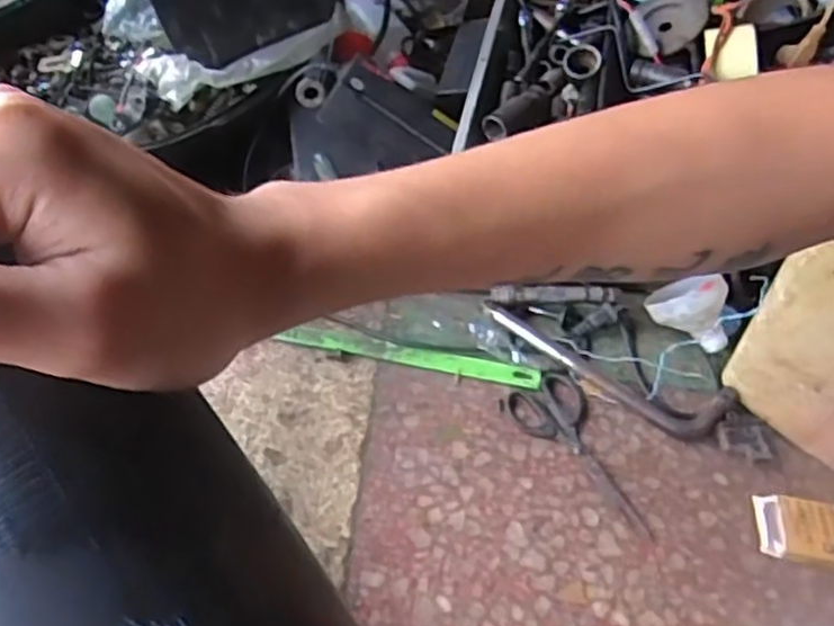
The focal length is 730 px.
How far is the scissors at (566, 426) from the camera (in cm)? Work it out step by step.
Edges: (508, 393), (653, 537)
Real size across the line of sight ≈ 17.5 cm
Size in pixels = √((653 - 508)² + (537 - 393)²) = 204 px
Depth = focal length × real size / size in pixels = 730 × 17.5 / 204 = 62.6 cm
